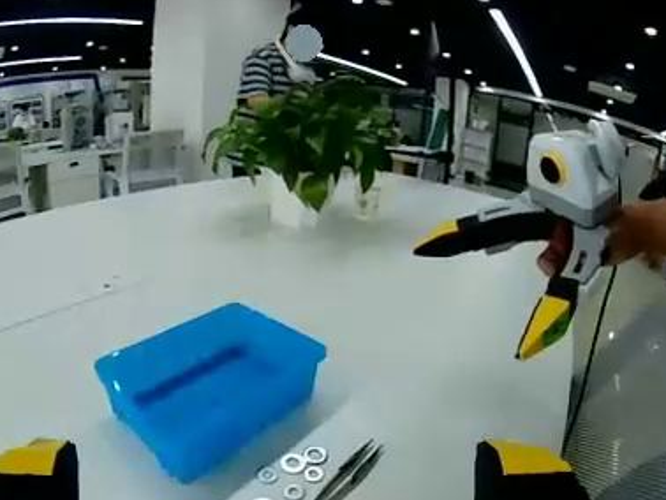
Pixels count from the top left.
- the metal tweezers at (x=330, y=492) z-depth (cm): 22.9
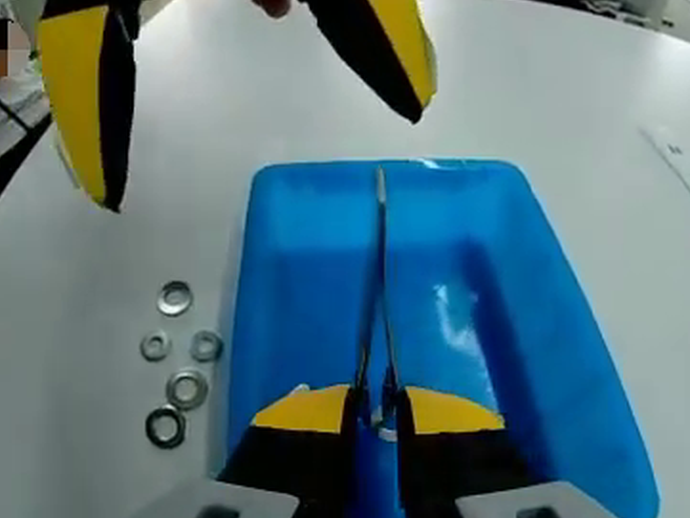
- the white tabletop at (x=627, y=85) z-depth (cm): 36.8
